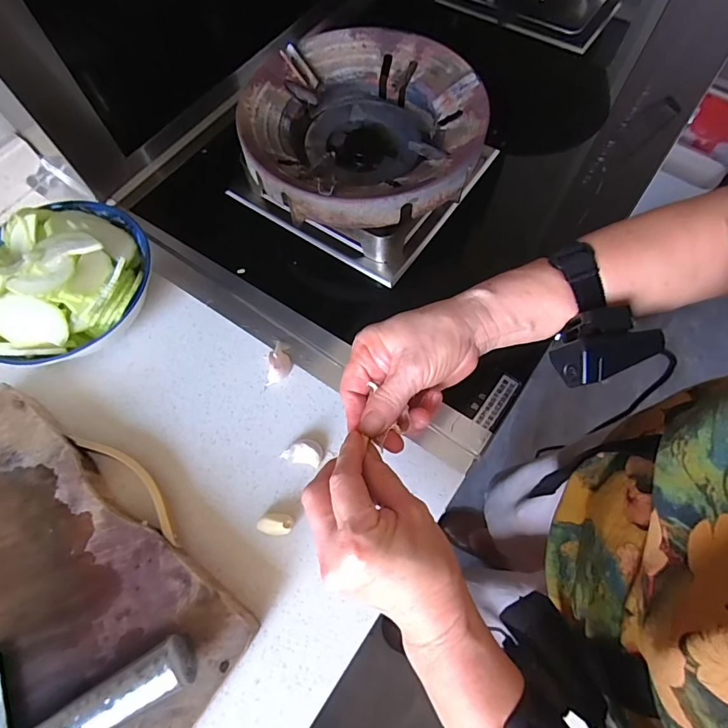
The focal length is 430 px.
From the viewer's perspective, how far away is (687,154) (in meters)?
1.411

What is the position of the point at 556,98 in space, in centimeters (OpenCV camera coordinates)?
(38.4, -52.8, 85.7)

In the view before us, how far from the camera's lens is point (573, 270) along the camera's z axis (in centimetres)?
29.2

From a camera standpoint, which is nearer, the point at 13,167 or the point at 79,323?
the point at 79,323

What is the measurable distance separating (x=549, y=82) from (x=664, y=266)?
0.725 m

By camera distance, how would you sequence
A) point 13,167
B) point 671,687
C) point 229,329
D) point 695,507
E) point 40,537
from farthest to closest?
point 13,167 → point 229,329 → point 40,537 → point 695,507 → point 671,687

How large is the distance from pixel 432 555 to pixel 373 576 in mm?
34

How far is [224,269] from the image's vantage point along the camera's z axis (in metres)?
0.467

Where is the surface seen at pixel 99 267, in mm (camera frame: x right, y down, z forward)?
(-240, -88, 390)

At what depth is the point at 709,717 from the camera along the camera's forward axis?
173 mm

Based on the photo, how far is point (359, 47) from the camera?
0.505 m

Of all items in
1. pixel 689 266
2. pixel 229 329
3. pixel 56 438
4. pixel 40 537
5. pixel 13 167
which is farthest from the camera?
pixel 13 167

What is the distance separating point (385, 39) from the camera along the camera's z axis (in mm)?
499

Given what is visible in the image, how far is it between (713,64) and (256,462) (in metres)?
1.570

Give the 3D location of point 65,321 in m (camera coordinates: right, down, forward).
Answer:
(-0.264, -0.038, 0.380)

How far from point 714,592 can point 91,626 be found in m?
0.376

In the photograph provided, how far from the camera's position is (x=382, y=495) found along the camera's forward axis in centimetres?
26.0

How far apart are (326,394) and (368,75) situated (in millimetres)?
386

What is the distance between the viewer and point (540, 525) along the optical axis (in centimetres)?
61.1

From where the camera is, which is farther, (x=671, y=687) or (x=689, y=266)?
(x=689, y=266)

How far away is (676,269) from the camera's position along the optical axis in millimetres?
286

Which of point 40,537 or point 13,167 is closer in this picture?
point 40,537

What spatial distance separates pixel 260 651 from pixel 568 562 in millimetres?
266
